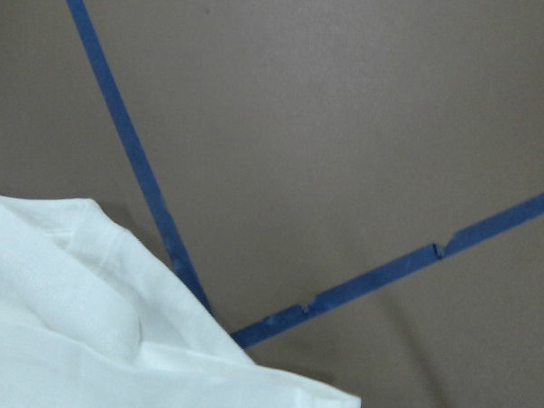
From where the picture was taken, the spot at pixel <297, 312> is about 21.8 cm away.
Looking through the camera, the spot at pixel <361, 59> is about 23.9 cm away.
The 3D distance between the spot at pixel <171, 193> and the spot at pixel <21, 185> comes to 9.1 cm.
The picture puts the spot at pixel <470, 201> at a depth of 21.9 cm.
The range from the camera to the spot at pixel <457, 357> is 20.6 cm.
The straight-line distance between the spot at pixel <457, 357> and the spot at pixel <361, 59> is 16.6 cm.
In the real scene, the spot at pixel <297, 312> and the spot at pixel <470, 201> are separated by 10.6 cm, point to point.
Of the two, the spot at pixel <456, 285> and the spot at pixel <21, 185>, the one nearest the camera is the spot at pixel <456, 285>.
